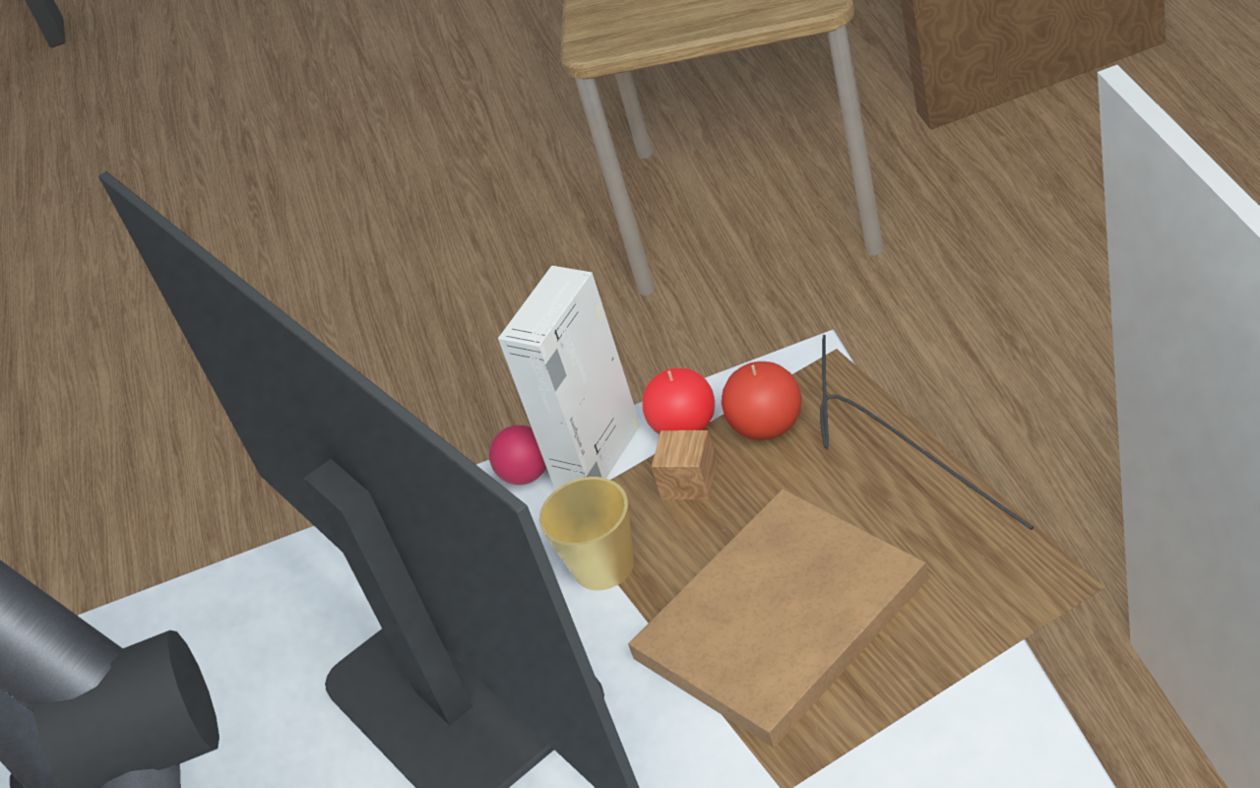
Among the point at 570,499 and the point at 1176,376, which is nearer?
the point at 570,499

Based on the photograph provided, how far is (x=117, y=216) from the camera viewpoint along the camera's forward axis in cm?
346.8

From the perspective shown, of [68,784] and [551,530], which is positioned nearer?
[68,784]

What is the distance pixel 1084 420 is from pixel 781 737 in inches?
49.10

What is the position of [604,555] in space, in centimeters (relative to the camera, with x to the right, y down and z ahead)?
(-2.2, 13.8, 152.4)

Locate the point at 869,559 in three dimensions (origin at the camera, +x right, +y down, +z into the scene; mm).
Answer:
(201, 139, 1491)

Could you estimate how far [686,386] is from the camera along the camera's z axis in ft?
5.37

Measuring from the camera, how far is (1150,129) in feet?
5.17

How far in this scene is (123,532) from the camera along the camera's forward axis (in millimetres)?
2807

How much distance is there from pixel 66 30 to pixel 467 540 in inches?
129.06

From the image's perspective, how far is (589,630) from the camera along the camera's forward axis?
1.54 meters

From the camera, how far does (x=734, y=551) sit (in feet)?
5.03

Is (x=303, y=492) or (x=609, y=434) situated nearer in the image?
(x=303, y=492)

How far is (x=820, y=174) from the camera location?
305.4cm

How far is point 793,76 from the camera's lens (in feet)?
10.77

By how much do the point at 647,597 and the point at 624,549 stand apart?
0.155ft

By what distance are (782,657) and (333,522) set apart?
378 millimetres
